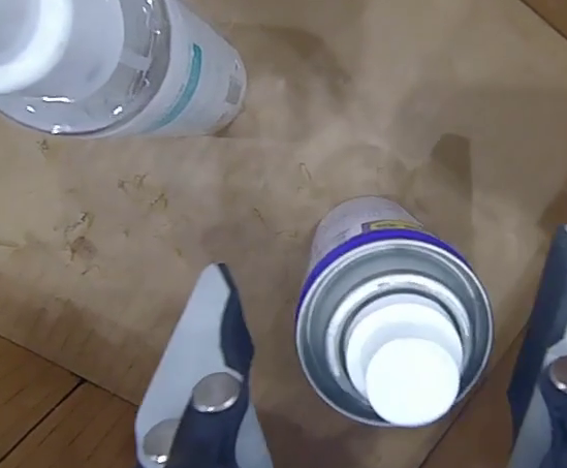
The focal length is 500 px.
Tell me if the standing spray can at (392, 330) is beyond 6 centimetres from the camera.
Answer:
Yes.
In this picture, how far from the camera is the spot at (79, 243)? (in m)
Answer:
0.213
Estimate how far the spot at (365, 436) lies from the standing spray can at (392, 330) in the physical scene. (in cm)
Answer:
14.6
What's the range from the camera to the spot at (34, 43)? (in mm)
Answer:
79
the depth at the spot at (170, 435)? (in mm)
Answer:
88
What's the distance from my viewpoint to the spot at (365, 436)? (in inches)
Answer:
8.6
